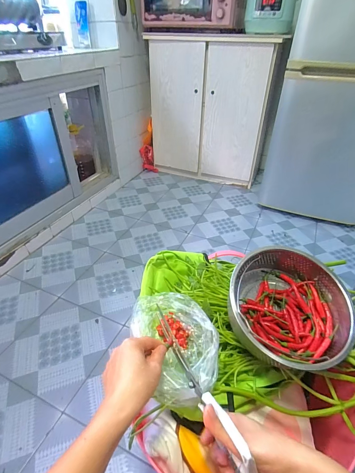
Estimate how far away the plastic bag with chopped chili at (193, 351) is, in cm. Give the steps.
Edges: (174, 292), (174, 408)
Actual span: about 18.8 cm
Apparent span = 408 - 292 = 116 px
Focal length: about 270 px
Depth = focal length * actual span / apparent span = 270 * 18.8 / 116 = 43.8 cm
